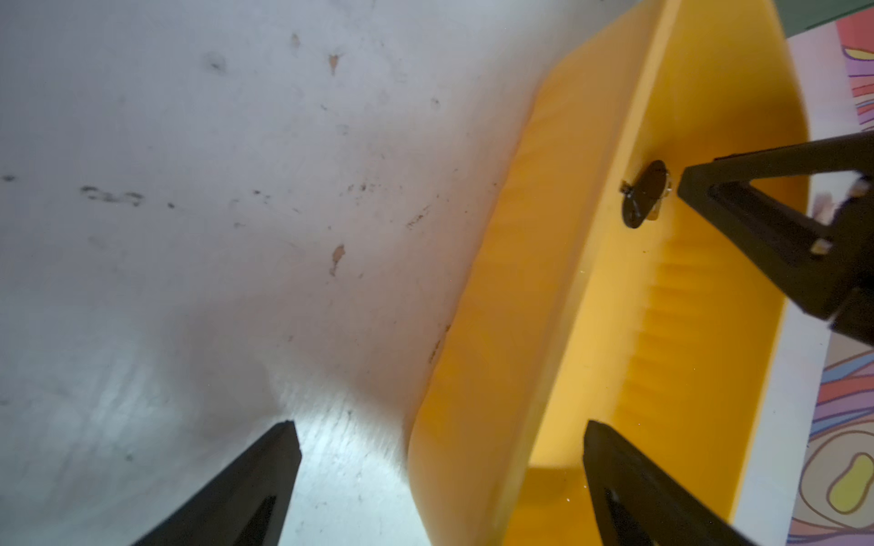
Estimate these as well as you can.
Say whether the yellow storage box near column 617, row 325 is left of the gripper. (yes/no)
no
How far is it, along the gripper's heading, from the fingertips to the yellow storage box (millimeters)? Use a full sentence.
Ignoring sideways offset, the yellow storage box is ahead of the fingertips along the gripper's pointing direction by 97 millimeters.
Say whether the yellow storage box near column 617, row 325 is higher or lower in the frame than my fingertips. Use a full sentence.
The yellow storage box near column 617, row 325 is higher in the frame.
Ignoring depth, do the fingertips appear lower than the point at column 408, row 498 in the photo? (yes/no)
No.
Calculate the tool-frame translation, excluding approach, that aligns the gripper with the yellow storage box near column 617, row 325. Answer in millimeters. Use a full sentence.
The in-plane displacement from the gripper axis to the yellow storage box near column 617, row 325 amounts to 115 millimeters right and 31 millimeters down.
